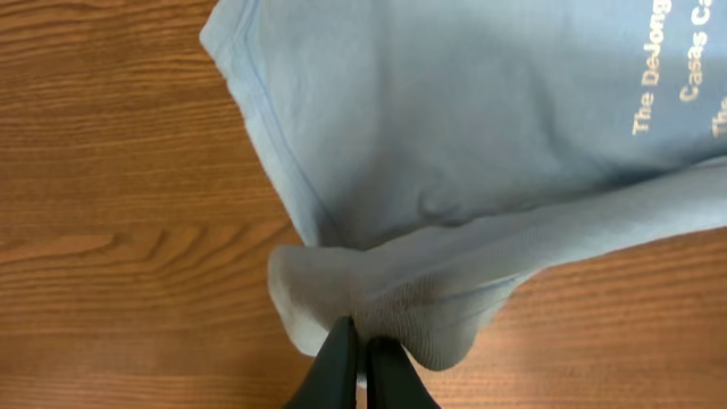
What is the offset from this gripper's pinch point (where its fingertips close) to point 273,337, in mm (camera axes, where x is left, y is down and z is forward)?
(66, 63, 174)

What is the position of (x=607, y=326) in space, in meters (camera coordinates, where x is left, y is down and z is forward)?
(-0.156, 0.078, 0.234)

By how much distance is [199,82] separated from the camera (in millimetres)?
229

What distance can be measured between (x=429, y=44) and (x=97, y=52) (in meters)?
0.209

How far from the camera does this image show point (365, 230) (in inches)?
9.03

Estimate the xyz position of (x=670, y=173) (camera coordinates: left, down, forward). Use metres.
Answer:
(-0.168, -0.018, 0.201)

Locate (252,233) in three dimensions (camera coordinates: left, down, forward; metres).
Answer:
(0.076, 0.019, 0.250)

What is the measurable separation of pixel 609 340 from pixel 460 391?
104mm

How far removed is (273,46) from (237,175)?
0.274 feet

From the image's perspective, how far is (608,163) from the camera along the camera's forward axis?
0.206 m

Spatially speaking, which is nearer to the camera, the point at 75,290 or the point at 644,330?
the point at 644,330

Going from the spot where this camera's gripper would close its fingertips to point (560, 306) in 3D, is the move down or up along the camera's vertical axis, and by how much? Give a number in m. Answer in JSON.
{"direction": "down", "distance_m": 0.031}

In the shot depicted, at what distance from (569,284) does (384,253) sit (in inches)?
4.72

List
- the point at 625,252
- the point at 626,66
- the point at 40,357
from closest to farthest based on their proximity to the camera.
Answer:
1. the point at 626,66
2. the point at 625,252
3. the point at 40,357

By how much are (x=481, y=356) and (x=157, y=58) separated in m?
0.287

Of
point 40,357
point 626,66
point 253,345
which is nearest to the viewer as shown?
point 626,66

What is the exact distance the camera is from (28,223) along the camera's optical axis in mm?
272

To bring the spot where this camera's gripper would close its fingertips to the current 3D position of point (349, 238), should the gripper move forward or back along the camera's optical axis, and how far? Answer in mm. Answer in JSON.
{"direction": "forward", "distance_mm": 136}

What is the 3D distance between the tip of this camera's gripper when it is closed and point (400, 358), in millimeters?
26

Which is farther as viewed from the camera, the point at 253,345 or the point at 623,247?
the point at 253,345

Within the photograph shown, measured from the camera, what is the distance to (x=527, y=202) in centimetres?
21.3

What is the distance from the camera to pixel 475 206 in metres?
0.218

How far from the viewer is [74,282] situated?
0.920ft

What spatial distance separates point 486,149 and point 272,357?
0.210 meters

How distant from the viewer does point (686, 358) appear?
0.233 m

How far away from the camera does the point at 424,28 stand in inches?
8.06

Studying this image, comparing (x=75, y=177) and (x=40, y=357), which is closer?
(x=75, y=177)
